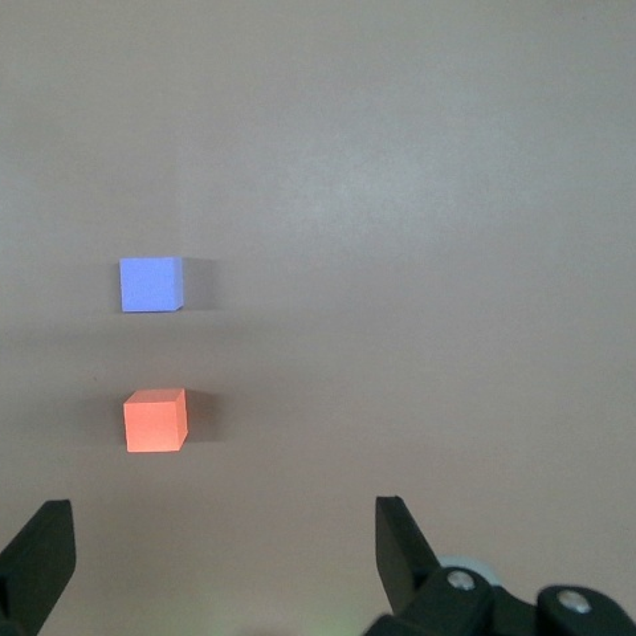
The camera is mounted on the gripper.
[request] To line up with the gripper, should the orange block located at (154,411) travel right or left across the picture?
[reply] right
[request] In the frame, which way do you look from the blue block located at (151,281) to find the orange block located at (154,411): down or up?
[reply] down
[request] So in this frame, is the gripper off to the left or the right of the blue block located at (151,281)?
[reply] right
